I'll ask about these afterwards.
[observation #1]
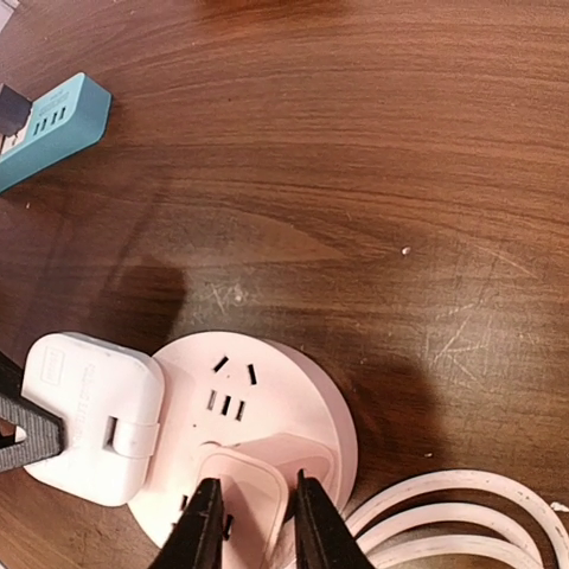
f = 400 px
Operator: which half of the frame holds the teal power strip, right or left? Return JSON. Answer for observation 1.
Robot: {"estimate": "left"}
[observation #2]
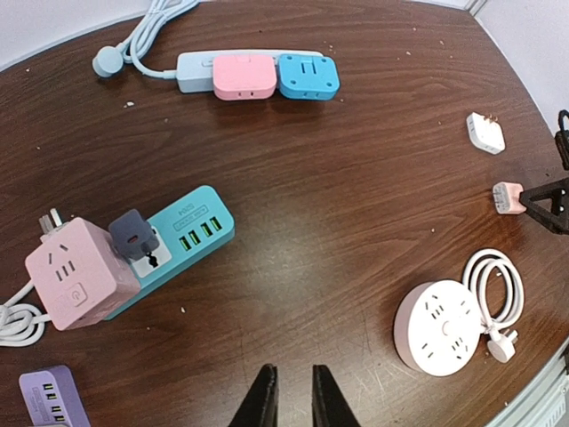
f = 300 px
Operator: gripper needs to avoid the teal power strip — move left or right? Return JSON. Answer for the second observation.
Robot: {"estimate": "right"}
